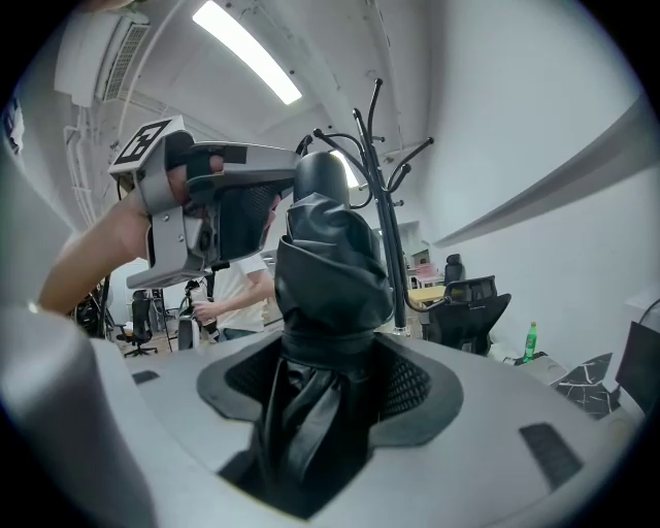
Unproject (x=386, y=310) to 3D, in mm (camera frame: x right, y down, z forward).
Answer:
(36, 33, 94)

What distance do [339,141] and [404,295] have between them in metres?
2.855

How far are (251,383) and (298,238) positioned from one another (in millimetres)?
90

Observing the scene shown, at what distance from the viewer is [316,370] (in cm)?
8.2

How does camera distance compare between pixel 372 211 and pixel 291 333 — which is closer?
pixel 291 333

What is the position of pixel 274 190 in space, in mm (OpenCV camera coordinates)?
(-53, -67, 139)

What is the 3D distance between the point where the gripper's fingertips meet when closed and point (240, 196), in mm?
134

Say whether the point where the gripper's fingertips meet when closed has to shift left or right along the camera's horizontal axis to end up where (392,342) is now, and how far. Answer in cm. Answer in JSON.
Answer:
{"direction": "right", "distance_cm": 4.6}

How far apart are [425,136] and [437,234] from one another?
1789 mm

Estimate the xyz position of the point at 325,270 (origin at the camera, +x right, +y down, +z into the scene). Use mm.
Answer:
(-2, 6, 85)

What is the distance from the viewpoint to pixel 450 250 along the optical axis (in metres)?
2.437

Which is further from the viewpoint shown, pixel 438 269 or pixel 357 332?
pixel 438 269

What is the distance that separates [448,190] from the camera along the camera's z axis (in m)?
1.796

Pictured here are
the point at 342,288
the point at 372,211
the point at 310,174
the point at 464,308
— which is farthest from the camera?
the point at 372,211

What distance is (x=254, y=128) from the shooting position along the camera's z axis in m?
1.859

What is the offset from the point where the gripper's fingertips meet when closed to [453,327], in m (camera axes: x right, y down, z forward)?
(0.796, 0.379, 0.687)

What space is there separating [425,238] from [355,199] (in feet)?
6.773

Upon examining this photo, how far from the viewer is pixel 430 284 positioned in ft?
8.881

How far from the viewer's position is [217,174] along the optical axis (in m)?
0.094

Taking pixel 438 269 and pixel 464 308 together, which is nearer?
pixel 464 308

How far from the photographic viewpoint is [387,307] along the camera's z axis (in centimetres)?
9.4

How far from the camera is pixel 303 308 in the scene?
0.088 m

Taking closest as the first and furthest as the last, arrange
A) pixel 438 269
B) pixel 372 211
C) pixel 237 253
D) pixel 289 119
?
pixel 237 253 < pixel 289 119 < pixel 438 269 < pixel 372 211

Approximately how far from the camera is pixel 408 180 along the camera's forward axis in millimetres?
3287

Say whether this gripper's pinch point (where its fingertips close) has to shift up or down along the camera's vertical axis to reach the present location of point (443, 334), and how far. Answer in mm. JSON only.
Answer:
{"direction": "down", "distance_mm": 451}

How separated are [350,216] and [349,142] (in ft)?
9.913
